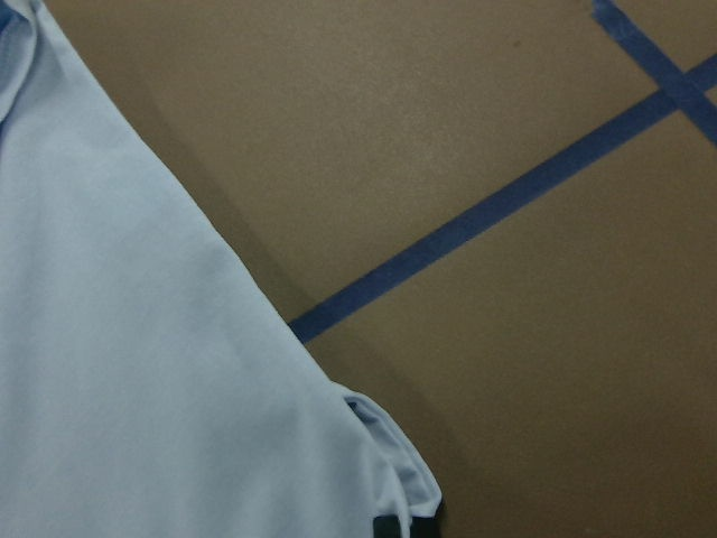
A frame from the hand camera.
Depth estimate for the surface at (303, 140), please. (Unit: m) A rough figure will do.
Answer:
Roughly 0.21 metres from the viewpoint.
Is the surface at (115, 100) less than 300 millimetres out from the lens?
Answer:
yep
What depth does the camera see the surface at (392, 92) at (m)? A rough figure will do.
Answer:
Roughly 0.21 metres.
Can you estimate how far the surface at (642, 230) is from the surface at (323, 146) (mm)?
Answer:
roughly 123 millimetres
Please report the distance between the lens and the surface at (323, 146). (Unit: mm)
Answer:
211 millimetres, roughly.
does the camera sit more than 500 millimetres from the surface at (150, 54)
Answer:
nope
